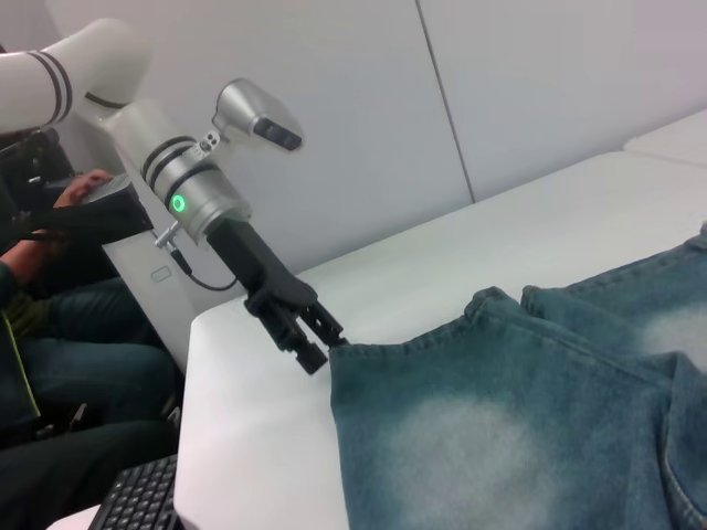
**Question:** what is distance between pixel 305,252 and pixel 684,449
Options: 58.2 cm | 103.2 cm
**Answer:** 58.2 cm

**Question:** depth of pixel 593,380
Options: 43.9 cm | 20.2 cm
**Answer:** 43.9 cm

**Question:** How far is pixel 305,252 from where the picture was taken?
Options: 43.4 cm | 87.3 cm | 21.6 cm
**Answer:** 87.3 cm

